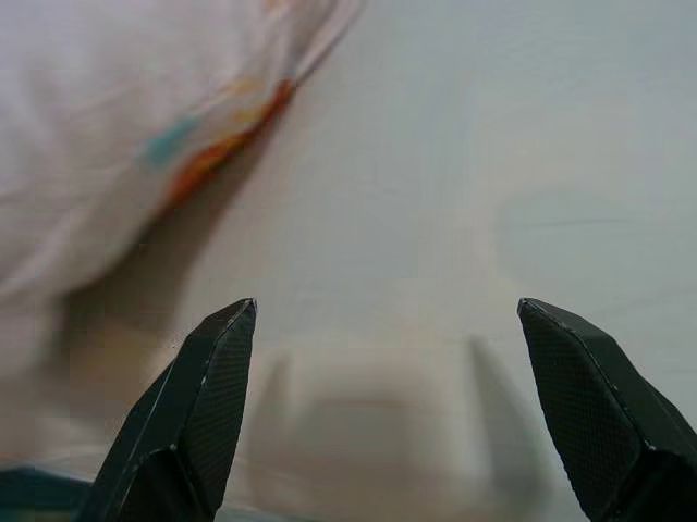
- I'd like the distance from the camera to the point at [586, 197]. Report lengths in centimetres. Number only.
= 18.1
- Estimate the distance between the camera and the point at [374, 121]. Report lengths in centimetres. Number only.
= 25.7
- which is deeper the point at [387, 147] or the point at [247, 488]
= point at [387, 147]
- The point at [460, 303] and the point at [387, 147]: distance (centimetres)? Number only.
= 10.5
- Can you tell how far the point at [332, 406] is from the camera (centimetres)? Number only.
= 17.2
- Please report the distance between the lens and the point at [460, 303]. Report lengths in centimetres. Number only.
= 17.6
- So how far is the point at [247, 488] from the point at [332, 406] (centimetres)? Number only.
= 4.5
